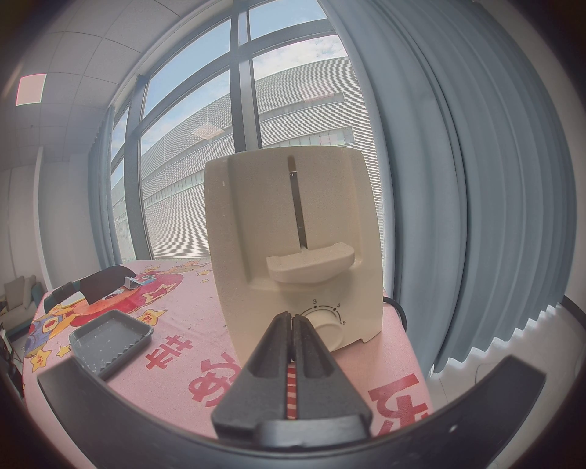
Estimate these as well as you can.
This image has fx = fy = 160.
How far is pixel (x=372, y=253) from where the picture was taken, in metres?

around 0.108 metres

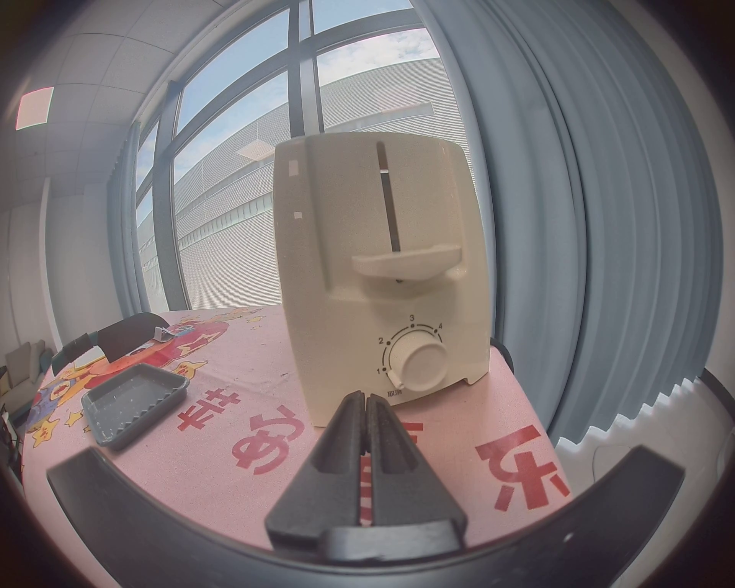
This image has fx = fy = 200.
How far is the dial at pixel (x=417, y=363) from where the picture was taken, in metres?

around 0.091 metres

